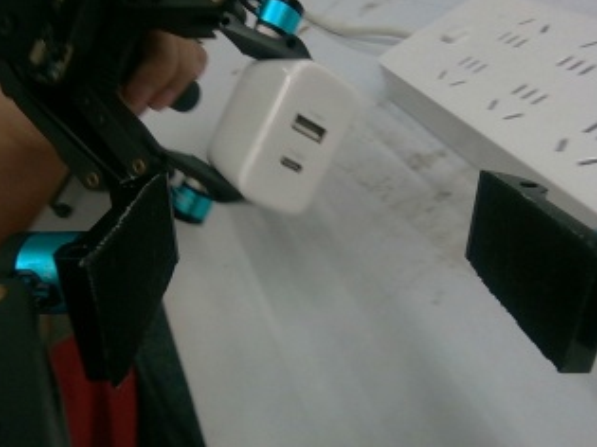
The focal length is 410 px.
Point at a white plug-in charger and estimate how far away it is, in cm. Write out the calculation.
Pixel: (294, 105)
Edge pixels: (245, 196), (316, 62)
Apparent size = √((316 - 245)² + (196 - 62)²) = 152 px
Physical size ≈ 4.9 cm
Depth = focal length × physical size / apparent size = 410 × 4.9 / 152 = 13.2 cm
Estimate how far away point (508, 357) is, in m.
0.154
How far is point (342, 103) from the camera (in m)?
0.137
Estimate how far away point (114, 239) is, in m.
0.081
